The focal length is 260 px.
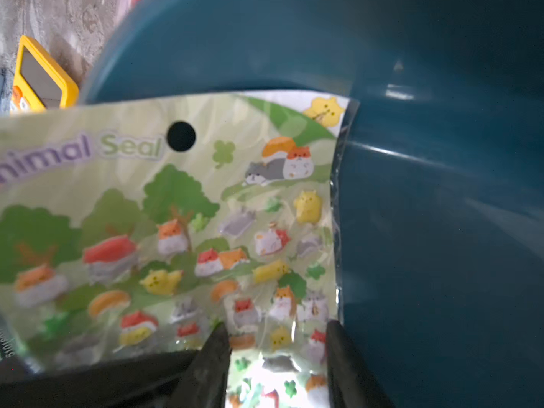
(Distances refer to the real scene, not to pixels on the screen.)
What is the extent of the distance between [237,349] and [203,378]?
0.077 feet

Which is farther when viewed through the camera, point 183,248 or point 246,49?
point 183,248

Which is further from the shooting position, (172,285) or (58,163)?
(172,285)

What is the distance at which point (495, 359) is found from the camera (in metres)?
0.08

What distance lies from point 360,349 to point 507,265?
0.05 metres

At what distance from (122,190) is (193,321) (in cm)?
4.6

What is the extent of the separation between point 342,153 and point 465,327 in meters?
0.06

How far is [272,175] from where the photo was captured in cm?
8.1

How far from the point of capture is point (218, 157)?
7.4 centimetres

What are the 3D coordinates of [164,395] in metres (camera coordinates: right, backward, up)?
(-0.031, -0.079, -0.052)

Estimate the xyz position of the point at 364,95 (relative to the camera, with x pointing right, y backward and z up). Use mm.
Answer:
(27, -73, 30)

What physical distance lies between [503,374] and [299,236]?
0.07 m

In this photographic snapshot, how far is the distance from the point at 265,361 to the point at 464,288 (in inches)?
2.72

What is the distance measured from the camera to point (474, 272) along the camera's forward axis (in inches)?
3.02

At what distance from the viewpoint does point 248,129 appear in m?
0.07

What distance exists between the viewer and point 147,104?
0.06 m

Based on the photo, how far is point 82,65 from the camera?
0.19 meters

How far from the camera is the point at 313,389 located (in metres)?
0.09

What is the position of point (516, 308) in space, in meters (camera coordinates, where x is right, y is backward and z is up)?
(0.070, -0.073, -0.028)

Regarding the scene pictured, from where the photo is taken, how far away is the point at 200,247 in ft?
0.27
